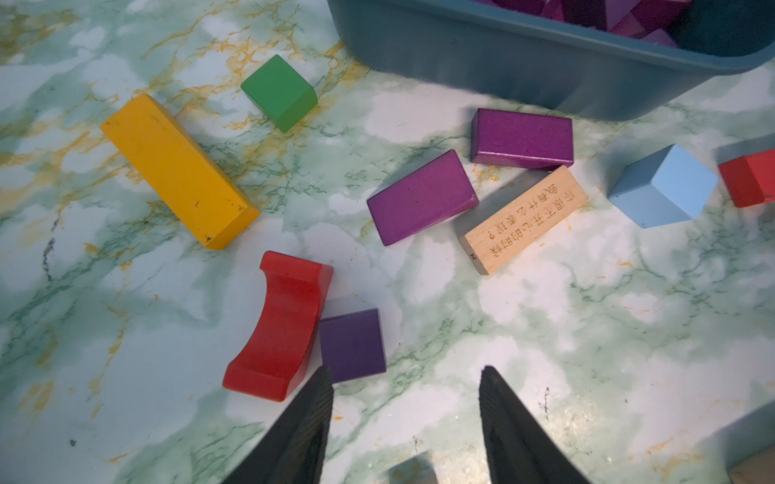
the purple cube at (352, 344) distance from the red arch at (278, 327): 37 millimeters.
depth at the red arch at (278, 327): 133 millimeters.
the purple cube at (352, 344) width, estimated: 30 millimeters.
